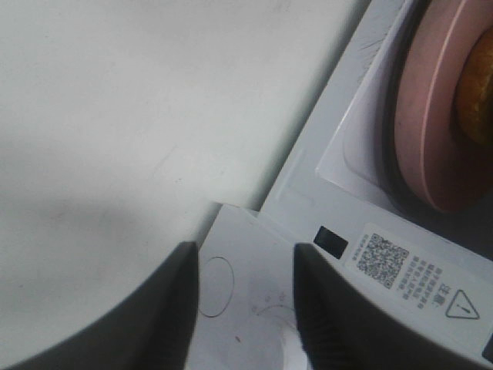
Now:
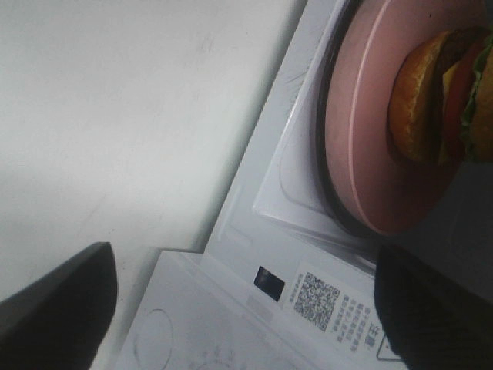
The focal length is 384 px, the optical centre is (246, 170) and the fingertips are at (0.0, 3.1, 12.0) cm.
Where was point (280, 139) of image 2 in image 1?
[350, 105]
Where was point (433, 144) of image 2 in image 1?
out of view
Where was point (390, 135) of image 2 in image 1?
[455, 112]
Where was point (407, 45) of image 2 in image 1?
[484, 21]
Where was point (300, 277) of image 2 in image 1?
[365, 238]
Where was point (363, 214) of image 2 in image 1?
[425, 188]
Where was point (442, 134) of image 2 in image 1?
out of view
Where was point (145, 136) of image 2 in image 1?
[217, 91]
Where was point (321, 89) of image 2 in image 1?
[397, 57]
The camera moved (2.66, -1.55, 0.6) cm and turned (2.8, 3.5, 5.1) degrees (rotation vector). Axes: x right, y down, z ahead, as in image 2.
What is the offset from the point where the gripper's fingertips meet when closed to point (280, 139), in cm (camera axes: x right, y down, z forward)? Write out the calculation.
In image 1: (350, 105)
Lens distortion: small
Corrected for the turn = (350, 105) rotated by (-2.8, -3.5, -5.1) degrees = (319, 117)
Disparity in x = 319 − 280 = 39 px
Pixels from centre = 319 − 246 = 73 px
Depth = (focal length × move right − pixels from centre × move ahead) / disparity = (384 × 2.66 − 73 × 0.6) / 39 = (1021.44 − 43.8) / 39 = 977.64 / 39 = 25.1 cm
Right of the camera = (x − centre x) × depth / focal length = (280 − 246) × 25.1 / 384 = 2.2 cm
Down from the camera = (y − centre y) × depth / focal length = (139 − 170) × 25.1 / 384 = -2.0 cm
Offset = (right, down, depth) − fingertips = (2.2, -2.0, 25.1) − (0.0, 3.1, 12.0) = (2.2, -5.1, 13.1) cm
Between the fingers? no
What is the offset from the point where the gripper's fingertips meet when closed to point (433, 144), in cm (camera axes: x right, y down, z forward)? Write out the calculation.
In image 1: out of view, so can't triangulate
Depth by eye ≈ 31.0 cm
Right of the camera ≈ 14.9 cm
Down from the camera ≈ -2.1 cm
Offset = (right, down, depth) − fingertips = (14.9, -2.1, 31.0) − (0.0, 3.1, 12.0) = (14.9, -5.2, 19.0) cm
Between the fingers? no
